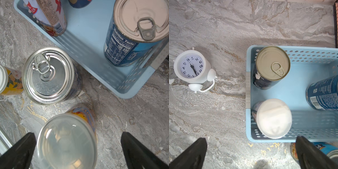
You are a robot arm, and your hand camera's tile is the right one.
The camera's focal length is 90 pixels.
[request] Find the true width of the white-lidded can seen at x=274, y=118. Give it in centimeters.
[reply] 6.5 cm
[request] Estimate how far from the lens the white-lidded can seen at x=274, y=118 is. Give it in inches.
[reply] 6.6 in
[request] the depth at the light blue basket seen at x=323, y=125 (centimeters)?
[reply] 29.1 cm
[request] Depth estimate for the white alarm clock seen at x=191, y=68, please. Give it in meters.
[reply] 0.271 m
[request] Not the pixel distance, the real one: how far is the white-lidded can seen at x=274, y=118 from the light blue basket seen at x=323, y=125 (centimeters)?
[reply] 22.7 cm
